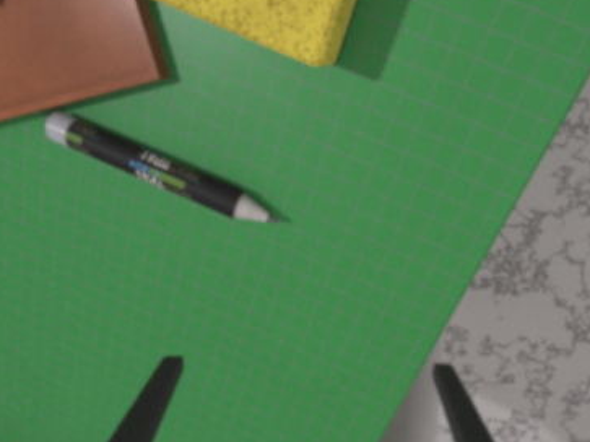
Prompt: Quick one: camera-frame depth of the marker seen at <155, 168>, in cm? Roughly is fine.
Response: 26cm

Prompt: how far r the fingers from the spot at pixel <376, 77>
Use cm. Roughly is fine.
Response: 15cm

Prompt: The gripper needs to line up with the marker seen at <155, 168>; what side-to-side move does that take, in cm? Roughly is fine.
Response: left 9cm

